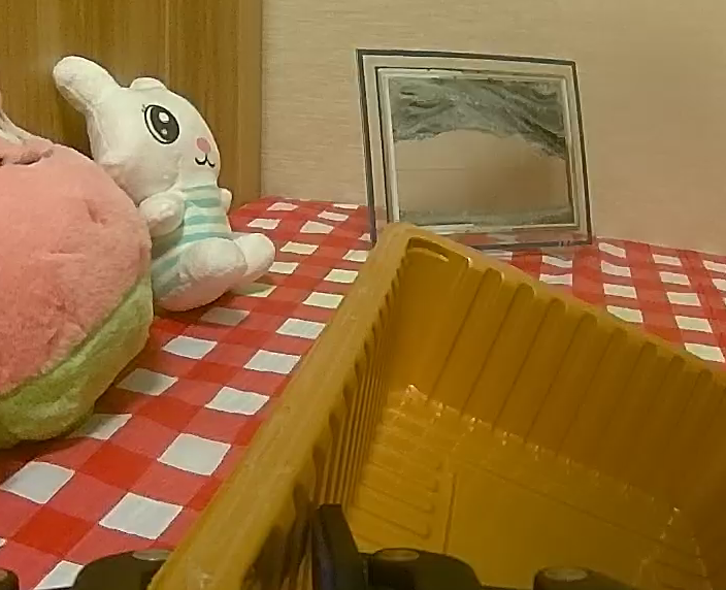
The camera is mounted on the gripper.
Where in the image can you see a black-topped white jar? I can't tell, because I don't see any black-topped white jar.
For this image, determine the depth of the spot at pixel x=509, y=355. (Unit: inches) That's 13.4 inches.
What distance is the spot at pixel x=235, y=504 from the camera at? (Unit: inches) About 5.1 inches.
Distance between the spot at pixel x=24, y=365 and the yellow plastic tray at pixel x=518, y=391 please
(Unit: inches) My estimate is 8.7 inches.
